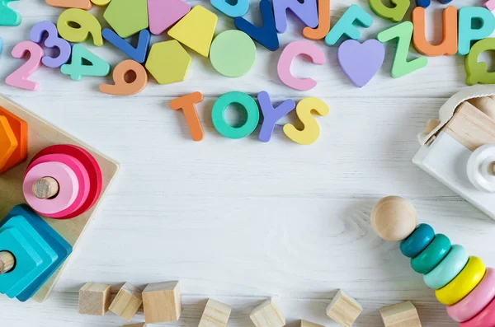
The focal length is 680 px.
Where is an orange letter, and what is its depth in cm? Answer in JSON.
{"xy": [447, 33], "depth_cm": 57.5}
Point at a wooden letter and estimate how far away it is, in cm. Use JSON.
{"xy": [190, 113], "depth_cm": 59.5}
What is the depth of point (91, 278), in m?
0.624
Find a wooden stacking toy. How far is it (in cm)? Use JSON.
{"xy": [62, 182], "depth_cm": 57.9}
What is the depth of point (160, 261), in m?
0.617
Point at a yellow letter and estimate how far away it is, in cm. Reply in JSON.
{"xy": [307, 121], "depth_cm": 58.7}
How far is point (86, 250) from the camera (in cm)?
62.2
